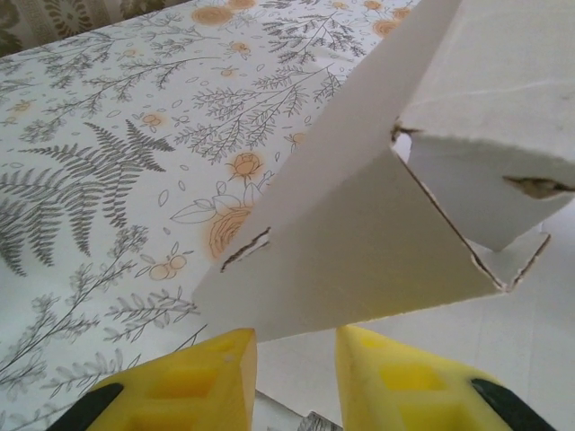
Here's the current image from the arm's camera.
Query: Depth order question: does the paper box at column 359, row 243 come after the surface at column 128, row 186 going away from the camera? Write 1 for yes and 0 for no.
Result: 0
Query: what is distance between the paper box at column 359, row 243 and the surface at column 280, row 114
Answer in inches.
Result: Looks like 8 inches.
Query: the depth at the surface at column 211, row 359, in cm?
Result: Roughly 7 centimetres.
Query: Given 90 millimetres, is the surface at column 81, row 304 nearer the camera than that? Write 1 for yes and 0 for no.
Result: 0
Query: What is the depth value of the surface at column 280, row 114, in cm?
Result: It's roughly 26 centimetres from the lens.
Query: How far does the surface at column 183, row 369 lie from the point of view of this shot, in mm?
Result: The camera is 72 millimetres from the surface at column 183, row 369.
